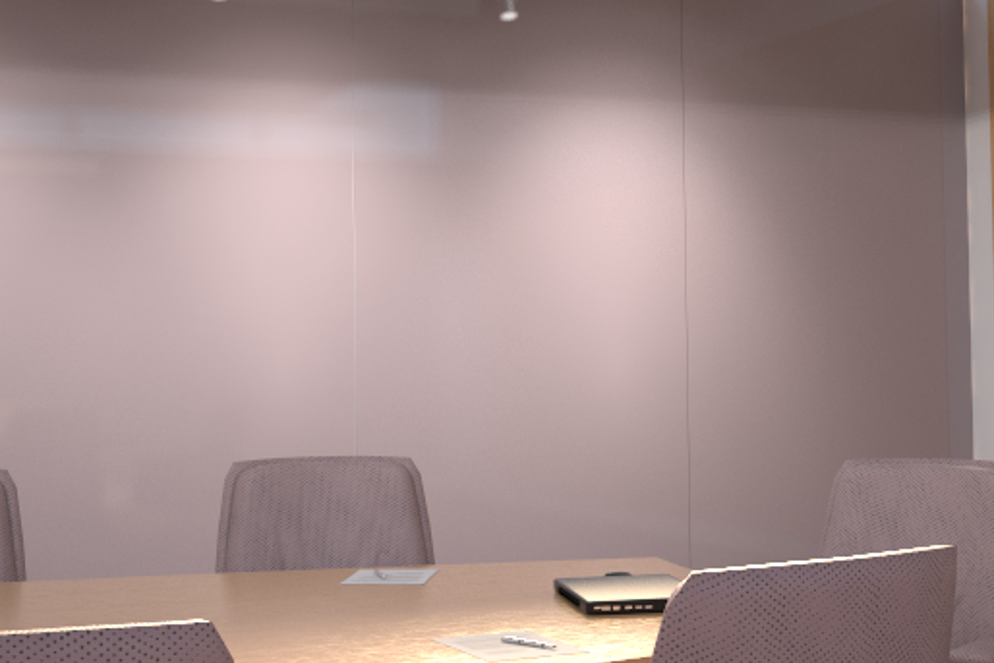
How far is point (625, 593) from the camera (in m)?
3.115
